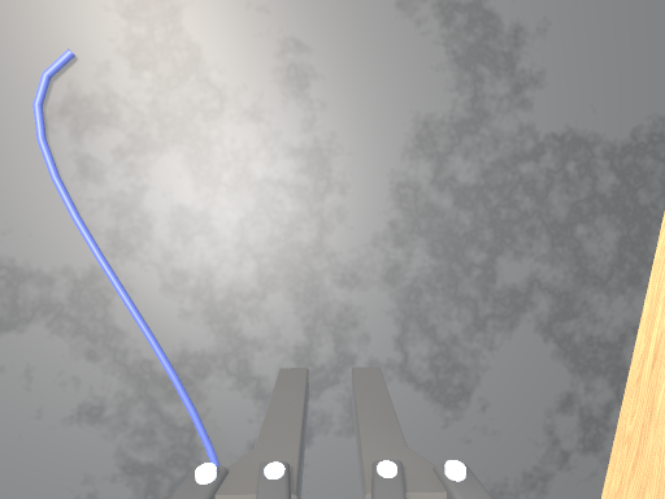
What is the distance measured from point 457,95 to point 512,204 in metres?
0.07

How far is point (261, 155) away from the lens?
0.23 m

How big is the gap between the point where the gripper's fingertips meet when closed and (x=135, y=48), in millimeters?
205

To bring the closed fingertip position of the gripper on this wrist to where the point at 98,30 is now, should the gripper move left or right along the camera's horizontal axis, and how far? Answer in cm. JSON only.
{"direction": "left", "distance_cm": 12.6}

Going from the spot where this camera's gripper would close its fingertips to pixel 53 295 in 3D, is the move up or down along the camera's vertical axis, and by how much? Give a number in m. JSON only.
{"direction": "up", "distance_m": 0.021}

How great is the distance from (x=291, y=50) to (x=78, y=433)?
247 millimetres

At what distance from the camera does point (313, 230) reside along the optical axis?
0.23 metres

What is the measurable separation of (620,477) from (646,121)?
4.660 ft

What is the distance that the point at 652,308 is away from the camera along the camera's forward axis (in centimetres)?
121.3

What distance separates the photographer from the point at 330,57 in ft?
0.75

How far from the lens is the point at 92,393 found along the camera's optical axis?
222 mm

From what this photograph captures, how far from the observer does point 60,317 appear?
0.718 feet

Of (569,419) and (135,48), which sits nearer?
(135,48)

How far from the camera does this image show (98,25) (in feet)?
0.71

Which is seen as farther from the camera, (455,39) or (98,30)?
(455,39)

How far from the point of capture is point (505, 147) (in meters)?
0.24

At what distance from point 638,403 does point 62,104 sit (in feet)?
5.17

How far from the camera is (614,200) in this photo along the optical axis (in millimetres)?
253

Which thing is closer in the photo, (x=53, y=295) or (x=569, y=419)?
(x=53, y=295)

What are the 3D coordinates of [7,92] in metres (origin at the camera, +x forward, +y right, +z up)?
(0.212, -0.173, 0.083)

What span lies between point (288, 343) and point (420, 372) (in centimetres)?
8.2

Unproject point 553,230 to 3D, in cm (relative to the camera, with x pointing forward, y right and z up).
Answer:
(24.9, 13.9, 1.2)

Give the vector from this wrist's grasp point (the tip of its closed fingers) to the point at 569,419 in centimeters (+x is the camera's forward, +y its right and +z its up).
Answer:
(11.9, 15.3, -6.3)

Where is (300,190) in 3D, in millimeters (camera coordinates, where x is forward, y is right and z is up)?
(231, -18, 34)

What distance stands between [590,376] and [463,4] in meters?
0.24
